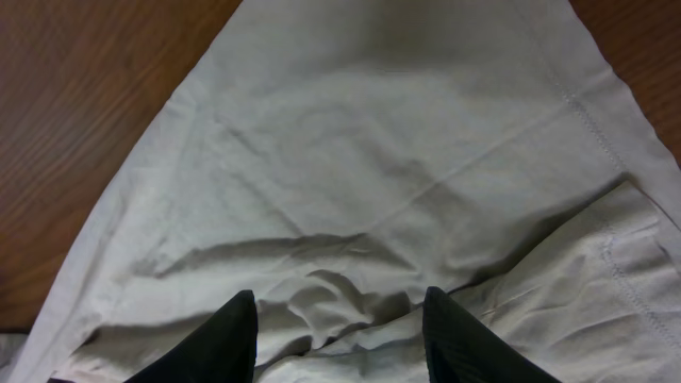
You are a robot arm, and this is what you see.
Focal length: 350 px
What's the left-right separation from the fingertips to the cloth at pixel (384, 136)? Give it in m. 0.024 m to the right, approximately.
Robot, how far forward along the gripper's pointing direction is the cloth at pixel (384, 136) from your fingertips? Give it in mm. Roughly 105 mm.
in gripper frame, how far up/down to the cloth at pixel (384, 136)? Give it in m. You'd move 0.021 m up.
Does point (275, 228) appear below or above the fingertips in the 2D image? In the 2D image, point (275, 228) is above the fingertips.
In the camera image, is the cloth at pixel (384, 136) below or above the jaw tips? The cloth at pixel (384, 136) appears above the jaw tips in the camera image.
